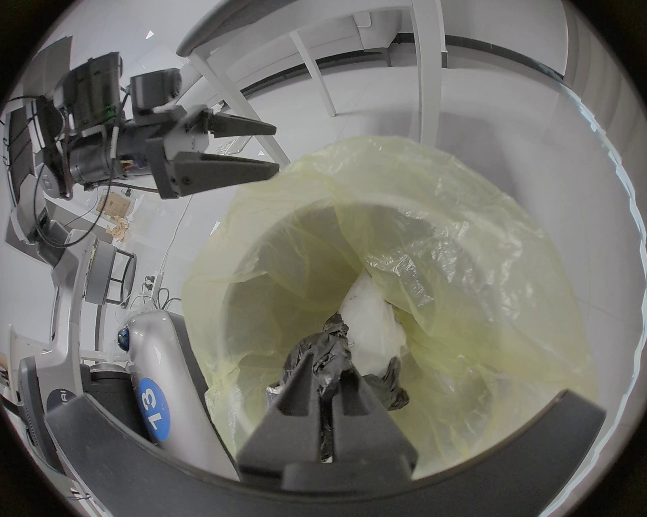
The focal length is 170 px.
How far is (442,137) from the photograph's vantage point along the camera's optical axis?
370 mm

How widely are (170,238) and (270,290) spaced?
0.990 metres

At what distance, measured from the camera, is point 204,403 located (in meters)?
0.166

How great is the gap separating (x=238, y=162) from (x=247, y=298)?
0.117 meters

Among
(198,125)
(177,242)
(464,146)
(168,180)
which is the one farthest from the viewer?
(177,242)

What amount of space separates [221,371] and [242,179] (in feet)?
0.511

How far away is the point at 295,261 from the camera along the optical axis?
0.541 feet

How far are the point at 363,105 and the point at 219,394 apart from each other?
86.2 cm

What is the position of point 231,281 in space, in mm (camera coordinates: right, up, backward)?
(-82, -20, -145)

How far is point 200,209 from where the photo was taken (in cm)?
71.1

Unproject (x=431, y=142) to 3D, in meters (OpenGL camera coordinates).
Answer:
(0.175, 0.187, -0.219)

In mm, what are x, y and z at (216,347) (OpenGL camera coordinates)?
(-94, -78, -130)

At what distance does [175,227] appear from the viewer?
77.0 cm

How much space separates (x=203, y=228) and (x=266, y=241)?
68.6cm

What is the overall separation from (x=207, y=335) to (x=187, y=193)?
120 mm

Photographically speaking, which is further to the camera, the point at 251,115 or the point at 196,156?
the point at 251,115

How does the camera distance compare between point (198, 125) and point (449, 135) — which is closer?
point (198, 125)

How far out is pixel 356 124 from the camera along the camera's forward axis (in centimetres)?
50.7

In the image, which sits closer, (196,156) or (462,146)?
(196,156)

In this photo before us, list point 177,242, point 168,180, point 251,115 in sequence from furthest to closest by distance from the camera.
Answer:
point 177,242
point 251,115
point 168,180

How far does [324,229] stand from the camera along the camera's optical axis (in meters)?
0.150

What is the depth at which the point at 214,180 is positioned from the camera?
99 mm

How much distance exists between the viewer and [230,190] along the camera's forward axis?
649mm
